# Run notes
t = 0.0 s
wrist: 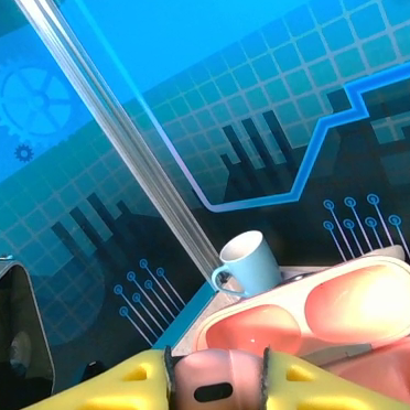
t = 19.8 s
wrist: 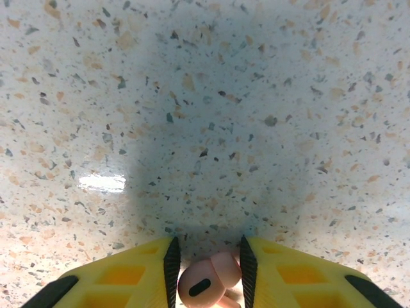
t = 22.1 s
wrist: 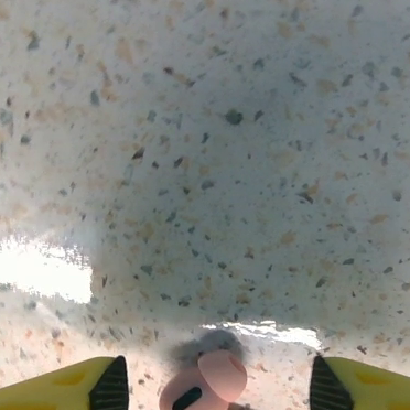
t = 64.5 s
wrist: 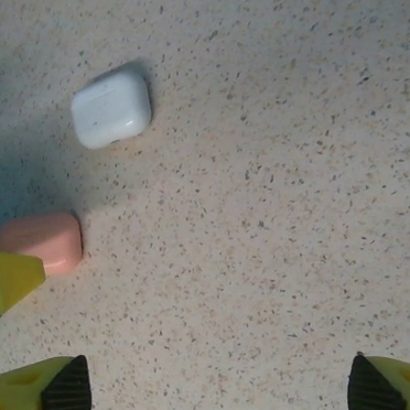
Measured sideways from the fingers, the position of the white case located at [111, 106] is 6.9 cm left.
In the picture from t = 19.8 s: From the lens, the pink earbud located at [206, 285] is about 8.6 cm away.
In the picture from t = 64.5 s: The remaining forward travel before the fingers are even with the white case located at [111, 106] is 22.2 cm.
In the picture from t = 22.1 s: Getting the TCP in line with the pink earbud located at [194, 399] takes 0.6 cm left and 1.1 cm down.
